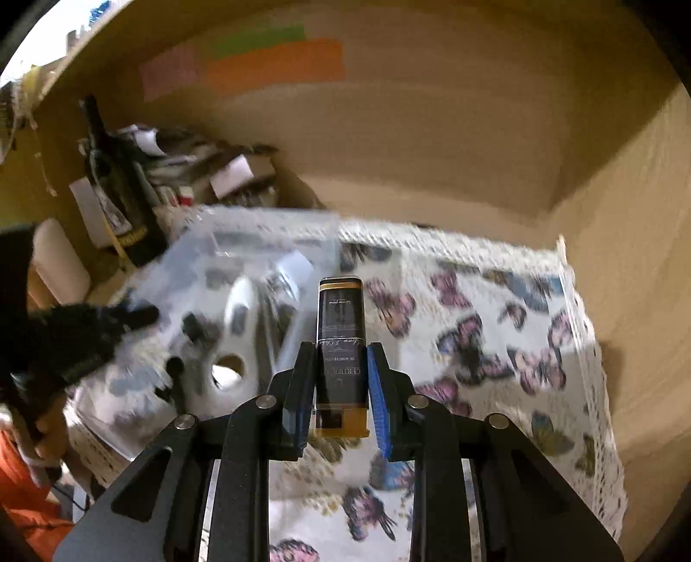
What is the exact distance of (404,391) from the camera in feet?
0.281

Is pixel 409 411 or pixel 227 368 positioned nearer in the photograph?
pixel 409 411

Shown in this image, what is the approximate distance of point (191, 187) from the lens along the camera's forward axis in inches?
12.57

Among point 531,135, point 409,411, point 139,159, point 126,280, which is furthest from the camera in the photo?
point 126,280

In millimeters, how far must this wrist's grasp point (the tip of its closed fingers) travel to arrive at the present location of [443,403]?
123

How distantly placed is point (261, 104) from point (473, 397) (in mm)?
442

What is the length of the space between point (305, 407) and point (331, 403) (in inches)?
1.03

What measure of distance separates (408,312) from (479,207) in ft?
0.699

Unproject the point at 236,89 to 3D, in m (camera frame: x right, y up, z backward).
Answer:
(-0.154, 0.294, -0.296)

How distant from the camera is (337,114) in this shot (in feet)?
1.003

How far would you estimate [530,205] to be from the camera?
1.005 ft

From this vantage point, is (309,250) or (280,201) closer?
(309,250)

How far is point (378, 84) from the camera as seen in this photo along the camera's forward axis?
0.262 metres

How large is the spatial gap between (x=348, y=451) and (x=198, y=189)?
1.223 feet

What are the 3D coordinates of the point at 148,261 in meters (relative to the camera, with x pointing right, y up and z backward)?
(-0.296, 0.039, -0.337)

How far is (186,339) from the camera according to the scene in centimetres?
24.2

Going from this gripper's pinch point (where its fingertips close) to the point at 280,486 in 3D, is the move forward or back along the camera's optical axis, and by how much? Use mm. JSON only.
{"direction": "forward", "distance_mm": 22}

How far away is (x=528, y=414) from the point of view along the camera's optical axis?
6.74 inches

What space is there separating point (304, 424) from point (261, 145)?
370mm

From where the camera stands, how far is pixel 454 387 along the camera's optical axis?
20.3 cm

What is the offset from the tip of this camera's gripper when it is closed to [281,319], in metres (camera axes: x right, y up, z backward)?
(-0.056, 0.005, -0.120)

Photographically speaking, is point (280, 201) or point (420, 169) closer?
point (420, 169)

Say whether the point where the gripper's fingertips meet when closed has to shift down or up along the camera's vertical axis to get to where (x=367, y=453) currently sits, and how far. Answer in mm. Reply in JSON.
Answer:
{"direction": "down", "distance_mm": 88}

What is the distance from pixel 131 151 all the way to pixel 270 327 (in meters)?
0.332

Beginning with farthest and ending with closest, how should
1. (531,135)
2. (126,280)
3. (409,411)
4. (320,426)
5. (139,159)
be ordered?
(126,280)
(139,159)
(531,135)
(320,426)
(409,411)

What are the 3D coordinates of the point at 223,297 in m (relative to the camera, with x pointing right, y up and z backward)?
(-0.131, -0.013, -0.282)

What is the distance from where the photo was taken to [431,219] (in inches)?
15.00
